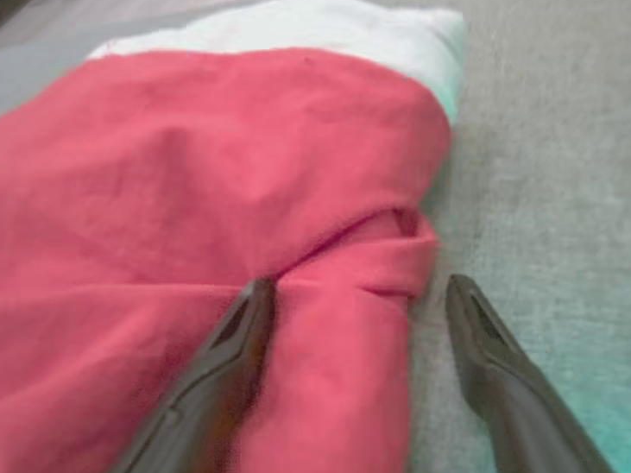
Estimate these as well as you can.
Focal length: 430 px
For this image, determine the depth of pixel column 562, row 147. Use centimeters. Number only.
11.4
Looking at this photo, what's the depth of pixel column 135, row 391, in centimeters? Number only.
8.3
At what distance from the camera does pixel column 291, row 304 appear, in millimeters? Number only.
91
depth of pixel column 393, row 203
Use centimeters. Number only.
9.2
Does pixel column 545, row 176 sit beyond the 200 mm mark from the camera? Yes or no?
no
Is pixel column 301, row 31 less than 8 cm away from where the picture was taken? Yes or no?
no
